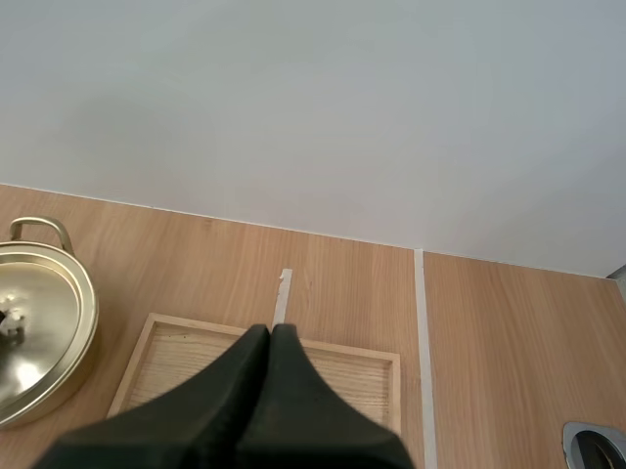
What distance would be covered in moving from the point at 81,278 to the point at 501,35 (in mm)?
399

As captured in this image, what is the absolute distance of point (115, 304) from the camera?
1.350 feet

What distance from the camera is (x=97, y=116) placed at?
376 mm

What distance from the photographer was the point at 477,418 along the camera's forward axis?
1.249 feet

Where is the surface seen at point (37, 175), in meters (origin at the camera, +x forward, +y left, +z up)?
(0.463, 0.343, 0.078)

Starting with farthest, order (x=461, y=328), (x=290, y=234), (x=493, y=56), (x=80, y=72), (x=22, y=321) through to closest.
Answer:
(x=290, y=234)
(x=461, y=328)
(x=80, y=72)
(x=22, y=321)
(x=493, y=56)

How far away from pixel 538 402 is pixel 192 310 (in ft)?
1.26

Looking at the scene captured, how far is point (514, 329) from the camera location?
17.41 inches

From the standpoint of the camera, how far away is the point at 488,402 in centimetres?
39.1

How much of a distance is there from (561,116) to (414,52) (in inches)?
5.63

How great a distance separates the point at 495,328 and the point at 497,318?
0.01 m

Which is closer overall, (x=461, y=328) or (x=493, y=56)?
(x=493, y=56)

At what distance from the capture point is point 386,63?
300mm

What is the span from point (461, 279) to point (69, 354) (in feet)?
1.38

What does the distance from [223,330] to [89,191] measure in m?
0.26

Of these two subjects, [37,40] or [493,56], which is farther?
[37,40]

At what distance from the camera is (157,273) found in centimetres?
43.9

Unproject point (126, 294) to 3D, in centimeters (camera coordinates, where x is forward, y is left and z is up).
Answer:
(42.0, 21.0, -6.3)

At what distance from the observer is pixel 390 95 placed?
32.2 centimetres

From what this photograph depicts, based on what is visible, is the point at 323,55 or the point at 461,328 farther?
the point at 461,328

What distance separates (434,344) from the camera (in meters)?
0.42

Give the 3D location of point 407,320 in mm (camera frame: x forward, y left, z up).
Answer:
(436, -106, -95)

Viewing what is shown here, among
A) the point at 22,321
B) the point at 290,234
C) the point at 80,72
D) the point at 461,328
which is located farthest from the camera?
the point at 290,234
